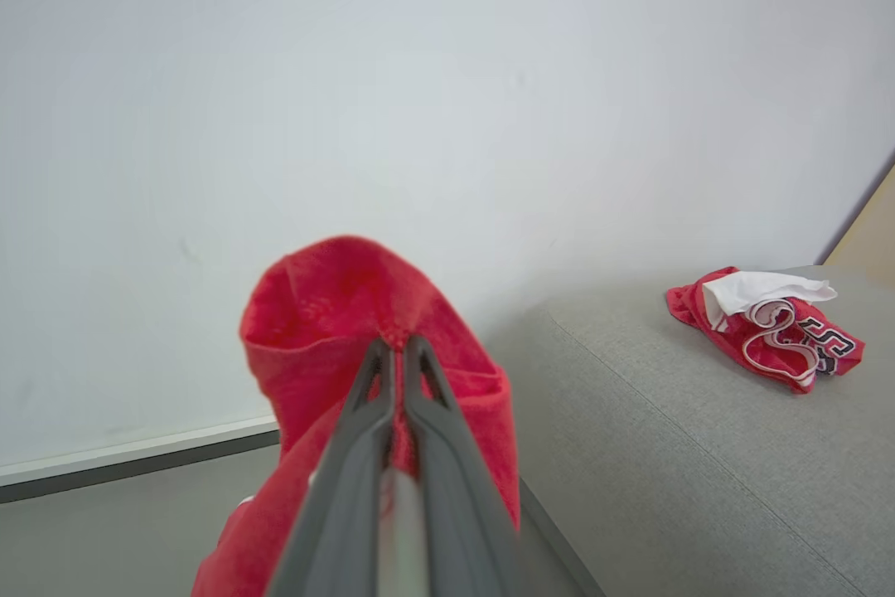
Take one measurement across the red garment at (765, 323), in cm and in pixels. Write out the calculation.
True span ≈ 8.4 cm
Edges: (744, 366), (778, 298)
Span in pixels = sqrt((778 - 744)^2 + (366 - 298)^2) = 76 px
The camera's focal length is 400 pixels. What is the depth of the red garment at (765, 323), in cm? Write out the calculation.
Distance from the camera = focal length * true span / span in pixels = 400 * 8.4 / 76 = 44.2 cm
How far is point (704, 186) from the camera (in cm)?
80.2
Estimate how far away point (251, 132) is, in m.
0.434
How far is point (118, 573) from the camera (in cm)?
50.9
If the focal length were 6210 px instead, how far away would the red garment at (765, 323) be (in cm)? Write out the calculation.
Distance from the camera = focal length * true span / span in pixels = 6210 * 8.4 / 76 = 686.4 cm
